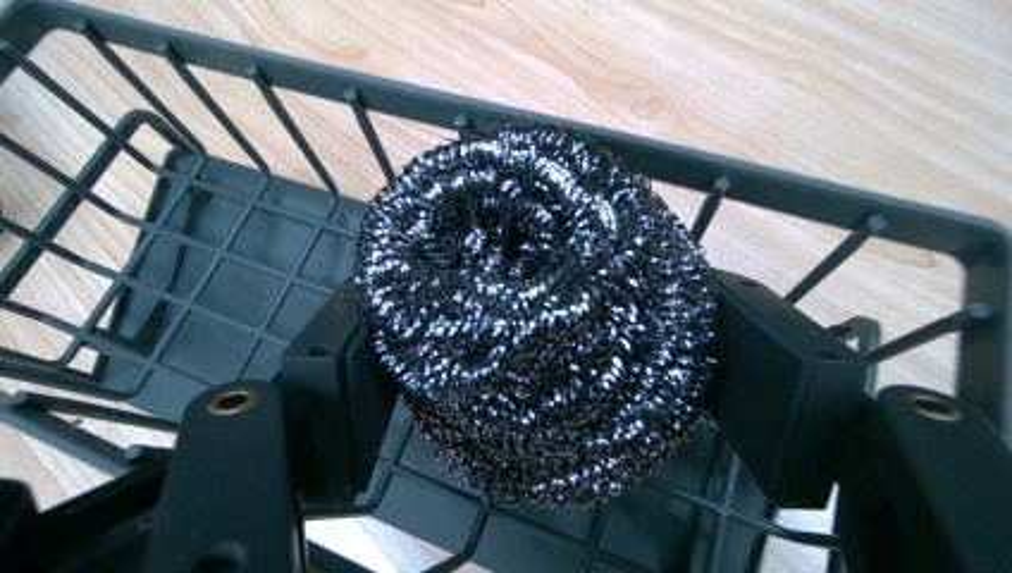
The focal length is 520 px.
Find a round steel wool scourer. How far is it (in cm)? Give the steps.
Location: (535, 275)
Edges: (454, 143), (636, 482)
Size in pixels = sqrt((636 - 454)**2 + (482 - 143)**2) = 385 px
Real size ~ 5.9 cm
Distance from the camera = focal length * real size / size in pixels = 520 * 5.9 / 385 = 8.0 cm
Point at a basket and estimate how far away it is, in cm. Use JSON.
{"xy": [187, 228], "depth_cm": 18.3}
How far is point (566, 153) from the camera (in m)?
0.078
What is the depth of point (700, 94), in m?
0.231
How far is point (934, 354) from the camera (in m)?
0.177
